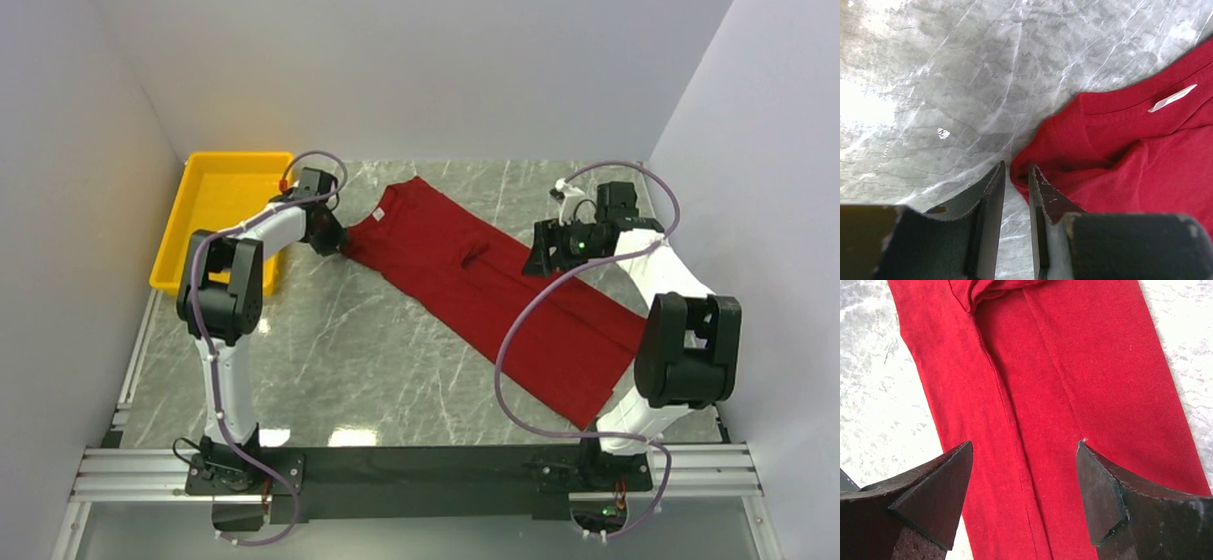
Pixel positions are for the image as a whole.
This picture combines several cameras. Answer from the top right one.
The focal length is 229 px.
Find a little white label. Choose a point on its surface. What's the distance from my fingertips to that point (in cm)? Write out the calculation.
Where the fingertips would meet: pixel (1016, 168), depth ≈ 14.9 cm
Little white label: pixel (1172, 98), depth ≈ 15.9 cm
Forward = object depth − fingertip depth = 15.9 − 14.9 = 1.0 cm
Right of the fingertips ≈ 11.0 cm
Down from the fingertips ≈ -4.9 cm
Straight-line distance = √(forward² + right² + down²) = √(1.0² + 11.0² + (-4.9)²) = 12.1 cm
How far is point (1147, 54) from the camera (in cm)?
15.4
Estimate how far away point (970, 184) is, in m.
0.15
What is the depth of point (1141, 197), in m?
0.21
